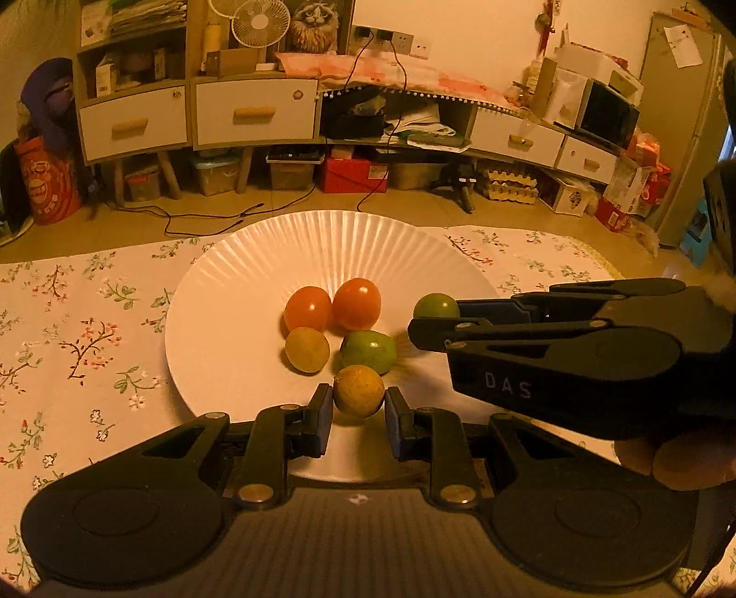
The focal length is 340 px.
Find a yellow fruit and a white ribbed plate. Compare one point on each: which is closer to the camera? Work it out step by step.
Yellow fruit: at (359, 389), depth ≈ 14.3 cm
White ribbed plate: at (223, 322), depth ≈ 19.8 cm
Compare the depths: 14.3 < 19.8
Closer: yellow fruit
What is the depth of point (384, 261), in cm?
26.0
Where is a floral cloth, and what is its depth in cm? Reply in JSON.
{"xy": [88, 389], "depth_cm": 16.9}
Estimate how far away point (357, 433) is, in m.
0.16
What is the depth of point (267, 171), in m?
1.07
